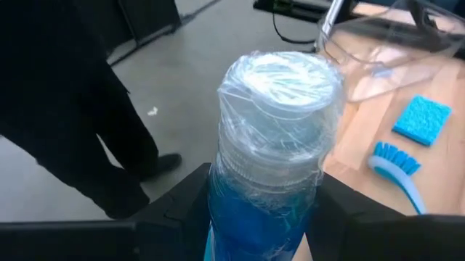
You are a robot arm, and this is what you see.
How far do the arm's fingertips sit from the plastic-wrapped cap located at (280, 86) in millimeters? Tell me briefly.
The plastic-wrapped cap located at (280, 86) is 49 mm away.
